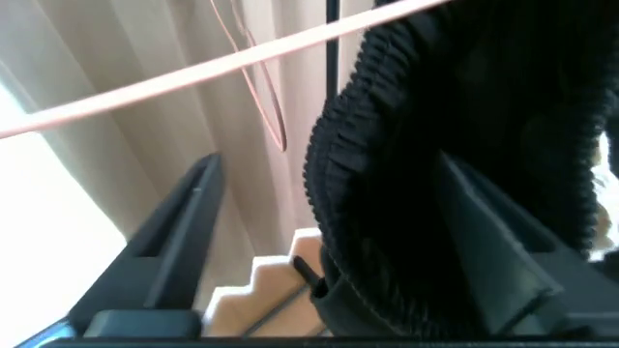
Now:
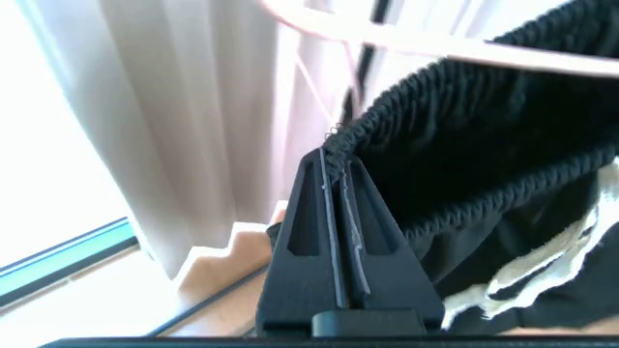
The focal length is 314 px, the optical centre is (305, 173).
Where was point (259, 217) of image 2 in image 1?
[277, 249]
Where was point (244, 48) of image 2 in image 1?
[224, 86]
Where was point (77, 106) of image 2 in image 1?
[75, 164]
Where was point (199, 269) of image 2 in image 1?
[223, 309]
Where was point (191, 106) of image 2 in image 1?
[184, 148]
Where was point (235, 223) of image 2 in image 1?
[255, 258]
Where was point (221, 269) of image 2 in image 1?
[246, 306]
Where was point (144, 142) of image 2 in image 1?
[146, 189]
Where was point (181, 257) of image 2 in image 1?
[205, 300]
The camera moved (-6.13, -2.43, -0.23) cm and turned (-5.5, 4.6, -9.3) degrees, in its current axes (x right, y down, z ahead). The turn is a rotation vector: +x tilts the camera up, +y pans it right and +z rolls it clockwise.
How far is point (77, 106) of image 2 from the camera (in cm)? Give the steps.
Match in image 1: (75, 164)
Lens distortion: small
Corrected for the turn = (75, 164) rotated by (5.5, -4.6, 9.3) degrees = (38, 90)
Disparity in x = 38 − 77 = -39 px
Pixels from centre = 38 − 305 = -267 px
Depth = (focal length × move right − pixels from centre × move ahead) / disparity = (314 × (-6.13) − (-267) × (-0.23)) / (-39) = (-1924.82 − 61.41) / (-39) = -1986.23 / (-39) = 50.9 cm
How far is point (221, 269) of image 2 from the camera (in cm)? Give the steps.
Match in image 1: (246, 306)
Lens distortion: small
Corrected for the turn = (246, 306) rotated by (5.5, -4.6, 9.3) degrees = (204, 261)
Disparity in x = 204 − 221 = -17 px
Pixels from centre = 204 − 305 = -101 px
Depth = (focal length × move right − pixels from centre × move ahead) / disparity = (314 × (-6.13) − (-101) × (-0.23)) / (-17) = (-1924.82 − 23.23) / (-17) = -1948.05 / (-17) = 114.6 cm
